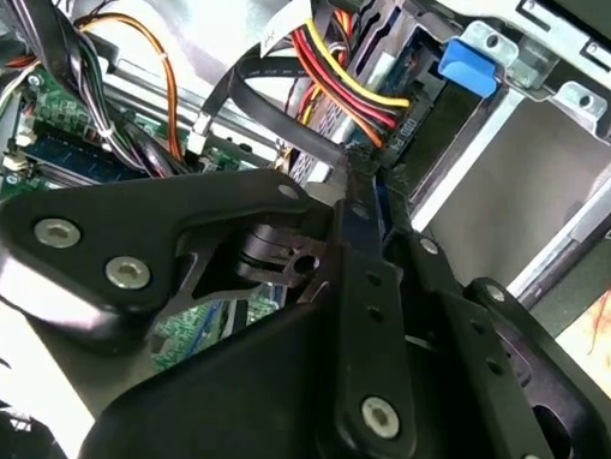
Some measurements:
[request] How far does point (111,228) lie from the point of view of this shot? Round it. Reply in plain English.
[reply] I'd estimate 8 centimeters.
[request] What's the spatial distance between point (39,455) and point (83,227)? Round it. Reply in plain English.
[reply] Looks like 33 centimeters.
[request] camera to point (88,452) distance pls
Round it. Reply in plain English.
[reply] Depth: 5 centimeters.
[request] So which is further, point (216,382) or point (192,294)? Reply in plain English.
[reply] It would be point (192,294).
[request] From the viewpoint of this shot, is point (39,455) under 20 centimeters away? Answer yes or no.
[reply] no
